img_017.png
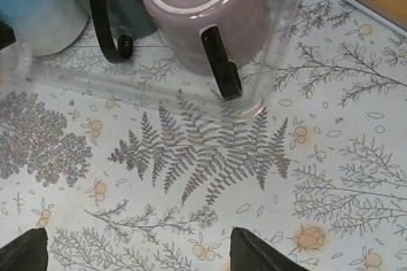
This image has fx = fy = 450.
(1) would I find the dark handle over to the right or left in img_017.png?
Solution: left
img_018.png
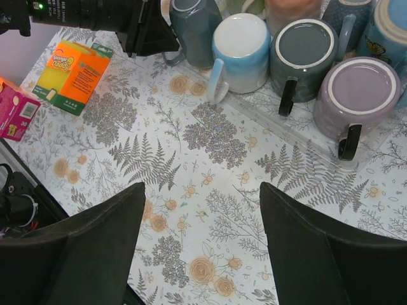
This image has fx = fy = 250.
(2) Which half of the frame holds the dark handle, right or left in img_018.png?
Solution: right
